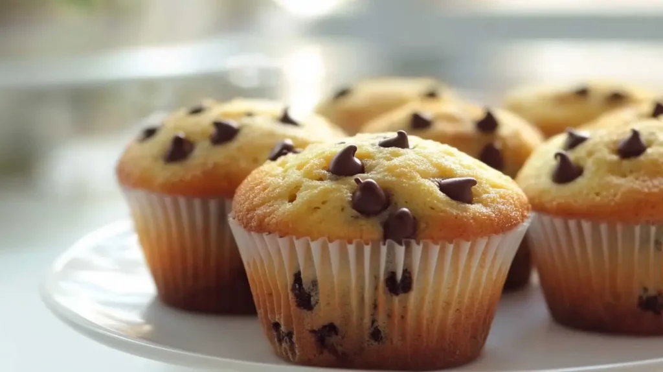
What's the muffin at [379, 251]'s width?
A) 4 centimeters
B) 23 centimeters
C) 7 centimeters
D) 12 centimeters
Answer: C)
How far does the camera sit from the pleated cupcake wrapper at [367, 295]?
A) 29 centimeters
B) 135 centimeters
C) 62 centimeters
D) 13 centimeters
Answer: A)
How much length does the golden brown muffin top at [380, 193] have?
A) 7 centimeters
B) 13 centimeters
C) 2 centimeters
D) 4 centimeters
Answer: A)
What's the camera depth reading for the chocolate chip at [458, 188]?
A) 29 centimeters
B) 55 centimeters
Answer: A)
